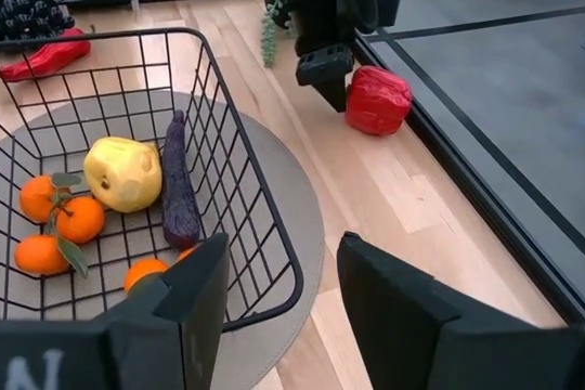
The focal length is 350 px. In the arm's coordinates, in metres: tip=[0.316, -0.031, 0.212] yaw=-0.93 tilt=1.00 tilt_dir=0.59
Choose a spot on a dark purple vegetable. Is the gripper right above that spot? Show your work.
Dark purple vegetable: at (178, 185)
Where the gripper would land: (242, 377)
Gap right in the picture ≈ -0.067 m
Gap up in the picture ≈ 0.157 m
Picture right, in the arm's axes = (cos(yaw), sin(yaw)) = (cos(-0.93), sin(-0.93)) = (0.598, -0.802)
Picture up, in the arm's axes = (-sin(yaw), cos(yaw)) = (0.802, 0.598)
Move = gap right * picture right + gap up * picture up = -0.067 * (0.598, -0.802) + 0.157 * (0.802, 0.598) = (0.086, 0.148) m
Goal = tip + move = (0.316, -0.031) + (0.086, 0.148) = (0.402, 0.117) m
Distance to move = sqrt(0.086^2 + 0.148^2) = 0.171 m
Lined up (within 0.02 m)? 0.171 >= 0.02, so no
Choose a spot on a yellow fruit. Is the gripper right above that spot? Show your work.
Yellow fruit: at (122, 172)
Where the gripper would land: (242, 377)
Gap right in the picture ≈ -0.114 m
Gap up in the picture ≈ 0.152 m
Picture right, in the arm's axes = (cos(yaw), sin(yaw)) = (cos(-0.93), sin(-0.93)) = (0.598, -0.802)
Picture up, in the arm's axes = (-sin(yaw), cos(yaw)) = (0.802, 0.598)
Move = gap right * picture right + gap up * picture up = -0.114 * (0.598, -0.802) + 0.152 * (0.802, 0.598) = (0.054, 0.182) m
Goal = tip + move = (0.316, -0.031) + (0.054, 0.182) = (0.370, 0.151) m
Distance to move = sqrt(0.054^2 + 0.182^2) = 0.190 m
Lined up (within 0.02 m)? 0.190 >= 0.02, so no
